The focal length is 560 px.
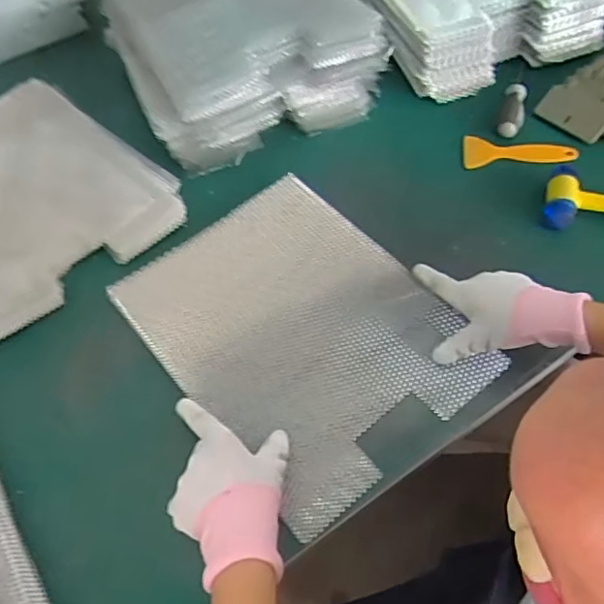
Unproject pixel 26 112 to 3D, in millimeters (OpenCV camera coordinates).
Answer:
(-374, -256, 780)

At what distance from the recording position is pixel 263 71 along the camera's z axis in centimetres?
65.8

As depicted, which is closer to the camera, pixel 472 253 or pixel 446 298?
pixel 446 298

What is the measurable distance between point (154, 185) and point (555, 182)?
45.5 cm

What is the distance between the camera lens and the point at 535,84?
2.346 ft

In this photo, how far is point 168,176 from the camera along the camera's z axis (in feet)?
2.324

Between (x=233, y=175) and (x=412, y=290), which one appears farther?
(x=233, y=175)

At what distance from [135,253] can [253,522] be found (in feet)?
1.175

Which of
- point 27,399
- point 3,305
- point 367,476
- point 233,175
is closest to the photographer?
point 367,476

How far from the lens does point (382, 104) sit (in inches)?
29.13

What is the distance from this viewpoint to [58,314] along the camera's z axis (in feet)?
1.949

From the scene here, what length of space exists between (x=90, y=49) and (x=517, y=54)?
0.619m

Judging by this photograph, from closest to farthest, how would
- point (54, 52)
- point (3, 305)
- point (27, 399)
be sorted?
1. point (27, 399)
2. point (3, 305)
3. point (54, 52)

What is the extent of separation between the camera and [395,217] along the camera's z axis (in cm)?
65.1

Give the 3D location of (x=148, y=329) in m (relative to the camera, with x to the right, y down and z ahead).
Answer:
(-0.154, 0.028, 0.567)

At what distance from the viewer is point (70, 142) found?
2.443 ft

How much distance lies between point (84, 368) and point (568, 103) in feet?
2.075

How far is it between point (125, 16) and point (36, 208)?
0.293 metres

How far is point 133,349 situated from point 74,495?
0.149 m

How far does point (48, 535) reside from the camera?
1.585ft

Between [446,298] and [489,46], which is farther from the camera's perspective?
[489,46]

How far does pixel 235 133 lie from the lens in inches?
25.80

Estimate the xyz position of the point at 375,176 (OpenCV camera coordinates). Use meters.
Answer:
(0.088, -0.149, 0.679)
